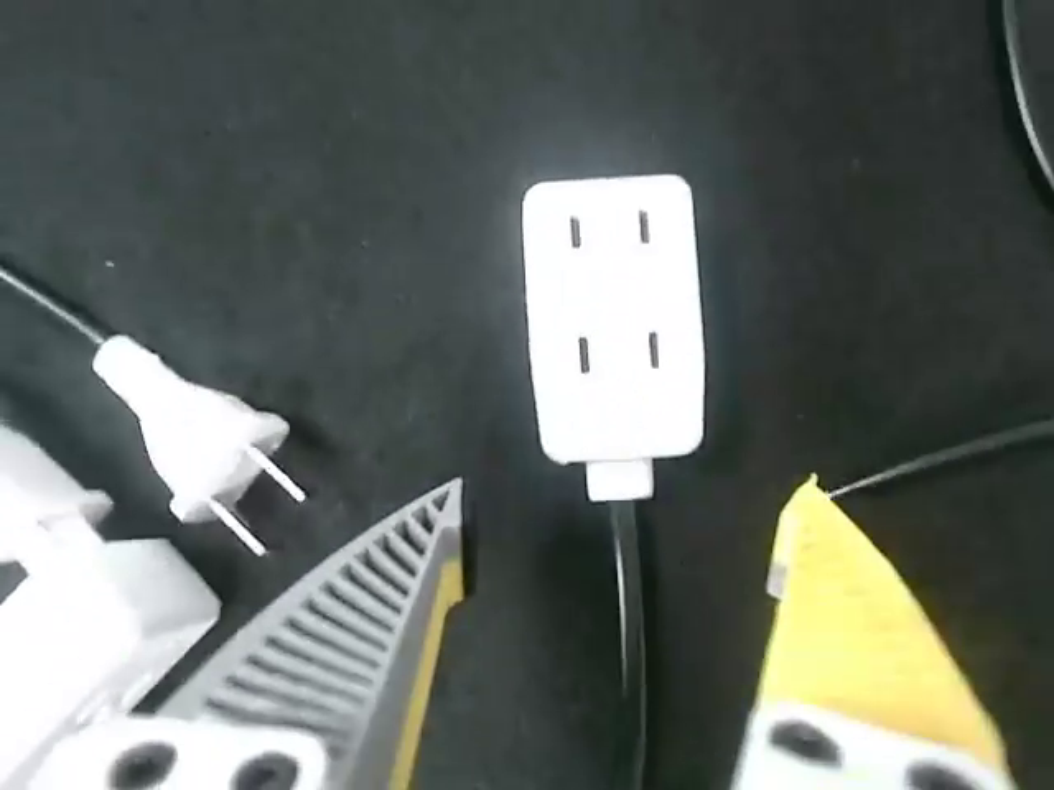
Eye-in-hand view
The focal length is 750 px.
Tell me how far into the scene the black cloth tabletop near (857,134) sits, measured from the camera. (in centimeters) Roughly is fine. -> 15 centimeters
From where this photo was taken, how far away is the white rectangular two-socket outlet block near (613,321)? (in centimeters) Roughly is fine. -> 13 centimeters
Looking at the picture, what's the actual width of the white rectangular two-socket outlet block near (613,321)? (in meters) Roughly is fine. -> 0.03 meters
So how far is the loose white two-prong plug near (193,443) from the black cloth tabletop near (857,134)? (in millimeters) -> 140 millimeters
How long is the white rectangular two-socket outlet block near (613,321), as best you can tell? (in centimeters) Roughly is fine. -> 6 centimeters
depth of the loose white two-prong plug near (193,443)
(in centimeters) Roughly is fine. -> 13 centimeters
